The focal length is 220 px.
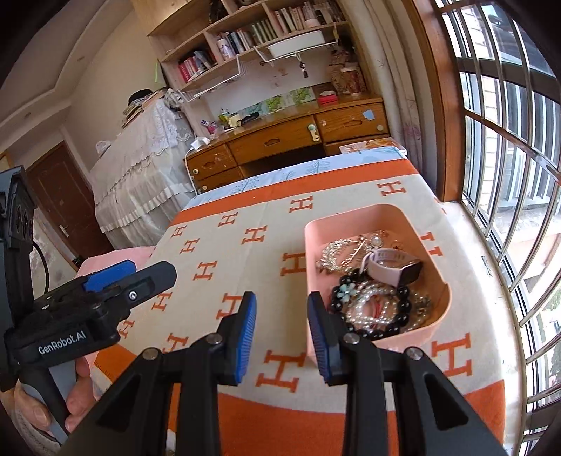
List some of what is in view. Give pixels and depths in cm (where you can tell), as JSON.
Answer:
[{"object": "tray", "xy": [377, 214], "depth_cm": 26.5}, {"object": "watch", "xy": [393, 268]}, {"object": "blanket", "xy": [224, 253], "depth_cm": 38.4}]

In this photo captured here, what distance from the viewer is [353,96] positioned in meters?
0.903

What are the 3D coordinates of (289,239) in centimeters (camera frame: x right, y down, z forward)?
(1.3, -0.4, 34.5)

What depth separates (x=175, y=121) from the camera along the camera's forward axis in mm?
1180

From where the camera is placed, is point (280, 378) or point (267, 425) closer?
point (267, 425)

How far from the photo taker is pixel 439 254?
8.46 inches

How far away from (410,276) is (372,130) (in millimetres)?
922

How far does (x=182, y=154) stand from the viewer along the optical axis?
1292mm

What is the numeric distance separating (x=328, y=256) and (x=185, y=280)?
0.263 m

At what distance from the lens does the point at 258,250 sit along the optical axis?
1.159 ft

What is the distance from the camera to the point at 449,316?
0.160m

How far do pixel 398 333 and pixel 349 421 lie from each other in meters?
0.147

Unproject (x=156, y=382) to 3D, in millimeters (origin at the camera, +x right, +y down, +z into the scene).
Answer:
(-42, 48, 52)

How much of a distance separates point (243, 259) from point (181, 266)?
159 millimetres

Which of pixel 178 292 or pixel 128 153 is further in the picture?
pixel 128 153

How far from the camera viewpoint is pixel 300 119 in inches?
35.60

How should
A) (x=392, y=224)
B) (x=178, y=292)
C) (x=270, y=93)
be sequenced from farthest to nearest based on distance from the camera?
(x=270, y=93) → (x=178, y=292) → (x=392, y=224)

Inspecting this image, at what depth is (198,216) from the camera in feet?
1.836
